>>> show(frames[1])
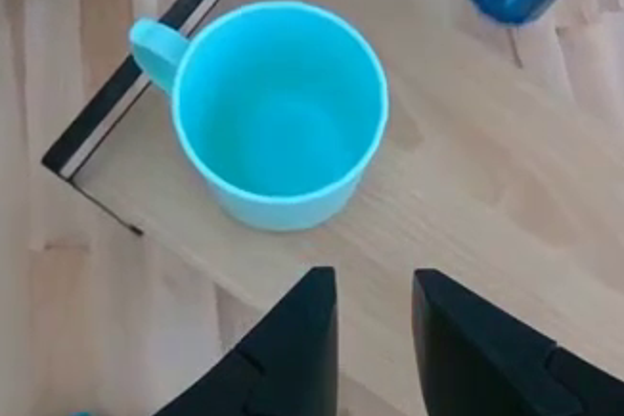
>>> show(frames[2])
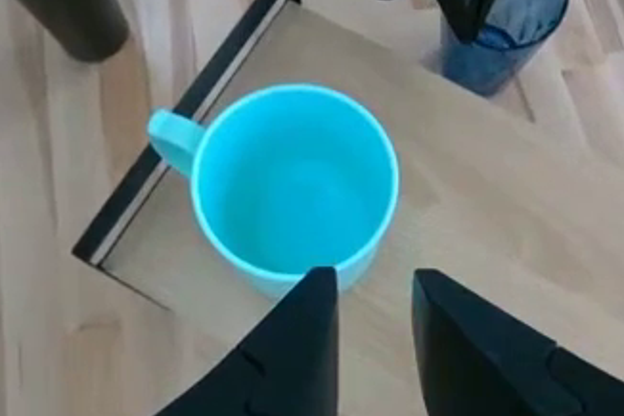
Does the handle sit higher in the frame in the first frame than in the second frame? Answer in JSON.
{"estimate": "yes"}
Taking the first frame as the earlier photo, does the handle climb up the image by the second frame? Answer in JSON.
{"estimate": "no"}
